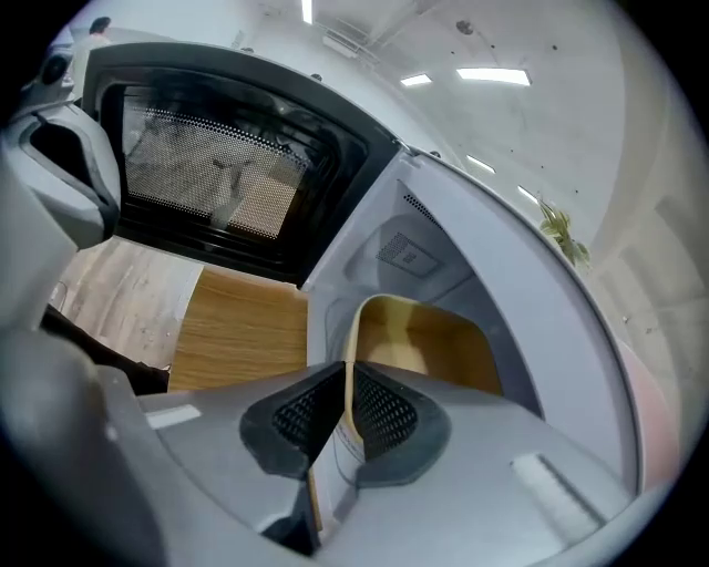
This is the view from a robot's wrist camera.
Find the distance between the spot at pixel (x=470, y=186) and the camera. Tell me briefly. -> Roughly 7.3 cm.
Say the depth of the tan container at (x=427, y=333). Tell me briefly. -> 16.3 cm from the camera.
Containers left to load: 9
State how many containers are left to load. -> There are 9 containers left to load.
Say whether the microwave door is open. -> Yes, it's open.
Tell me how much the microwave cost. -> Can't tell from the photo.
Depth check: is the spot at pixel (x=328, y=372) in front of the spot at pixel (x=246, y=322) from the camera's point of view? Write 1 for yes and 0 for no. -> 1
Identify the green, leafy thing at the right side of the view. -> It is a plant.
Tell me how far it is between the tan container at (x=427, y=333) and the spot at pixel (x=347, y=408). Tell me briefly. -> Straight line: 10.9 cm.
